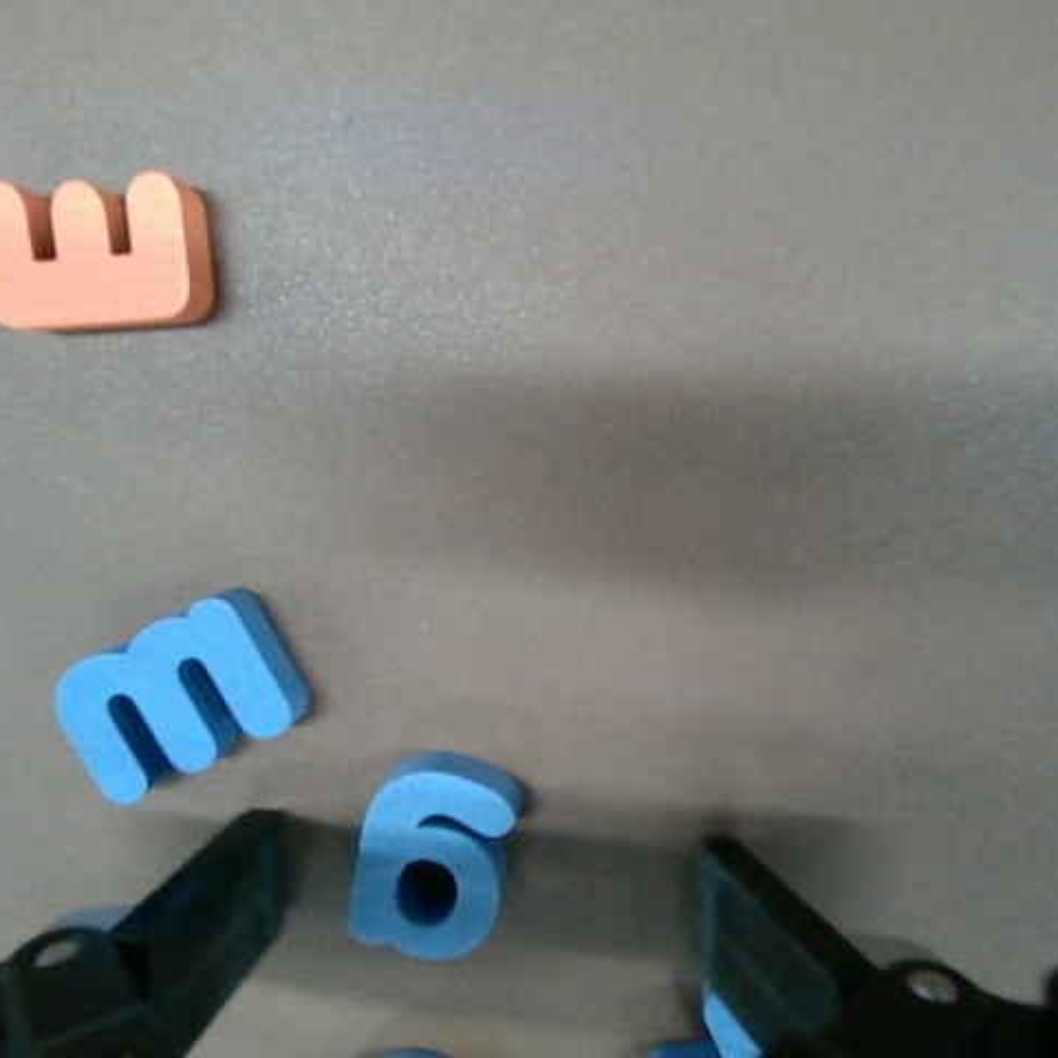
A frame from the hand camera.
Question: How wide is the blue letter at (157, 704), for grasping purposes?
(A) 2.4cm
(B) 1.3cm
(C) 0.4cm
(D) 0.7cm
Answer: (A)

Question: how big is the blue letter at (157, 704) lengthwise
(A) 1.9cm
(B) 3.7cm
Answer: (B)

Question: Depth reading at the blue letter at (157, 704)?
(A) 13.4cm
(B) 9.4cm
Answer: (A)

